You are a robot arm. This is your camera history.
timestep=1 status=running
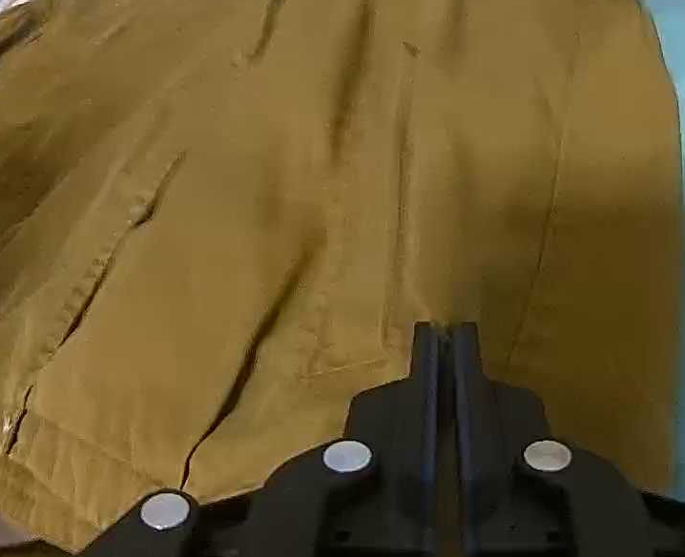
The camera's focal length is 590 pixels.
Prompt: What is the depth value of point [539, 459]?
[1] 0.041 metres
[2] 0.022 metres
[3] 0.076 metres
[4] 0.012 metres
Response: [3]

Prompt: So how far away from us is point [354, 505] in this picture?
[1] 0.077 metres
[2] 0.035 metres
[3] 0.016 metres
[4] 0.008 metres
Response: [1]

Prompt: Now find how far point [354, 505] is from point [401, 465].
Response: 0.009 metres.

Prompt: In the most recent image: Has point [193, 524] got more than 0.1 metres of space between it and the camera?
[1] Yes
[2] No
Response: [2]

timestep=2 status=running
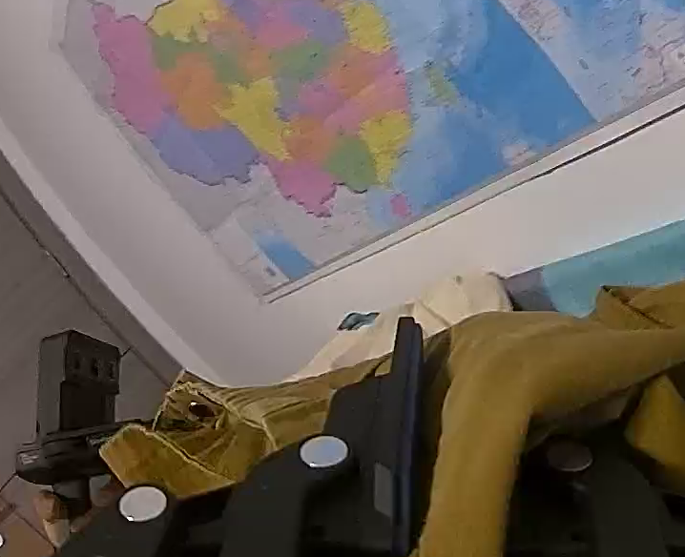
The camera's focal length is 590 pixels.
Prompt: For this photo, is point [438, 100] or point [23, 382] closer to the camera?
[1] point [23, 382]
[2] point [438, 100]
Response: [2]

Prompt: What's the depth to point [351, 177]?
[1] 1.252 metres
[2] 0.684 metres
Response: [2]

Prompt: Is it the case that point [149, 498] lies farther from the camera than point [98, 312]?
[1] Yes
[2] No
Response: [2]

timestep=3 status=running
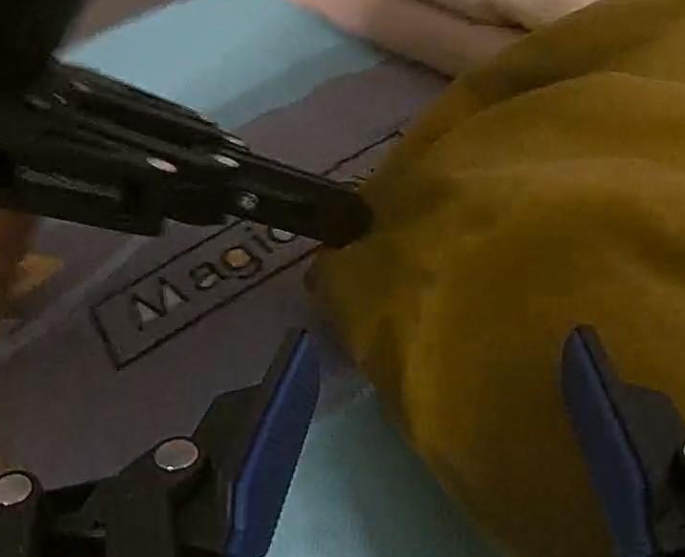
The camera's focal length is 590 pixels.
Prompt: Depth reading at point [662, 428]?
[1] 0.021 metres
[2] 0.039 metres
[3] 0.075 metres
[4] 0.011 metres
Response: [3]

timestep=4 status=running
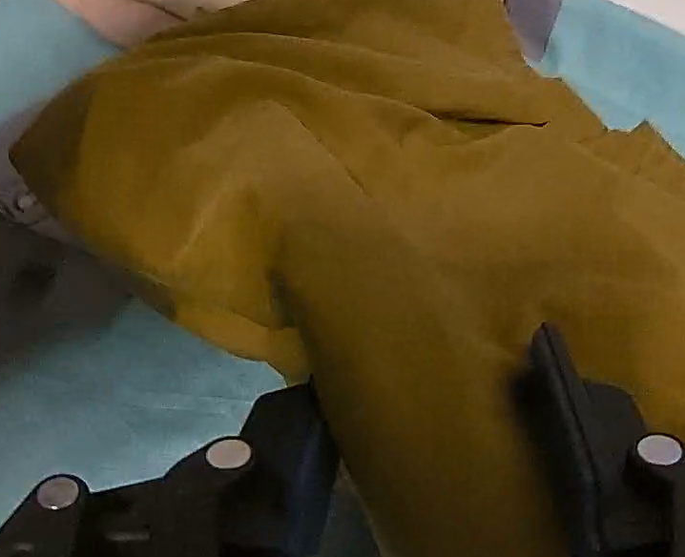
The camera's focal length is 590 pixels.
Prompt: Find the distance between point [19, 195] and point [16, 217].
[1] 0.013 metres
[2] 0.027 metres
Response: [1]

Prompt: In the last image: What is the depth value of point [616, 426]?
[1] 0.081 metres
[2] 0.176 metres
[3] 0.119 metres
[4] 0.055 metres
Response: [1]

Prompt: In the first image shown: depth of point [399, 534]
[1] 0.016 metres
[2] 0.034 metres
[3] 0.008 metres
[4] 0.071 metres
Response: [4]

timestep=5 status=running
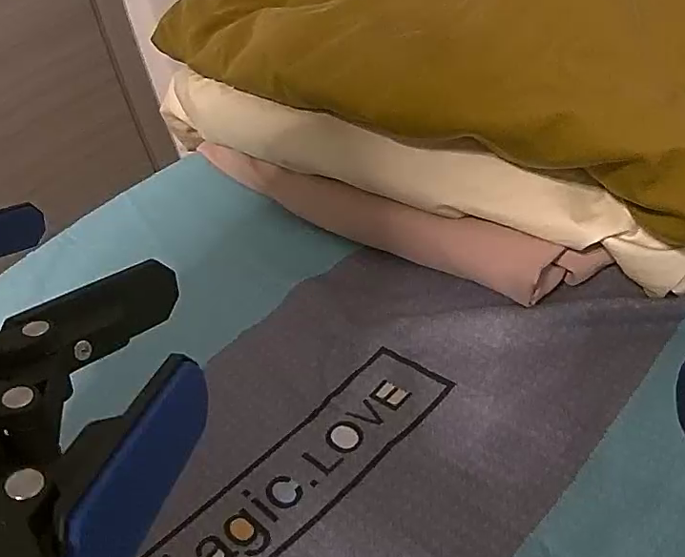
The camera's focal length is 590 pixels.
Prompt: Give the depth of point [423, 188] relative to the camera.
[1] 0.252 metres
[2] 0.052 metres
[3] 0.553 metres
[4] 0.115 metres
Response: [1]

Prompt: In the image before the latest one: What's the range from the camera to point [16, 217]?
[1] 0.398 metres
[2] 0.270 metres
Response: [2]

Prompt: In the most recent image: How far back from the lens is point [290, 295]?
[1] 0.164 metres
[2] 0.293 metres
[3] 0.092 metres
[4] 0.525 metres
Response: [2]

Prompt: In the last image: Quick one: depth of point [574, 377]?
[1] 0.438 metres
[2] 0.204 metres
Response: [2]

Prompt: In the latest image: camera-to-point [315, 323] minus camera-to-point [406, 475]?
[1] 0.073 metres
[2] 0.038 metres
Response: [1]

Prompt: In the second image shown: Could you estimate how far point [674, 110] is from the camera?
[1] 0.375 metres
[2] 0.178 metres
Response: [1]

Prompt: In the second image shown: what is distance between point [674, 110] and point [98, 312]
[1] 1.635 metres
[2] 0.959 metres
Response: [1]

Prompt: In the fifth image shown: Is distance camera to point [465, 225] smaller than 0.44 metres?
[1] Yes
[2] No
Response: [1]

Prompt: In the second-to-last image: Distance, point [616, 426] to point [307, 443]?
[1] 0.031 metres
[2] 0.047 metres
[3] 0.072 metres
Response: [2]

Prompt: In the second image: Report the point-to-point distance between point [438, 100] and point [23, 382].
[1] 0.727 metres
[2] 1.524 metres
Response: [2]

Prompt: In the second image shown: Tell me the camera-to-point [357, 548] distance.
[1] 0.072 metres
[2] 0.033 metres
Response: [1]

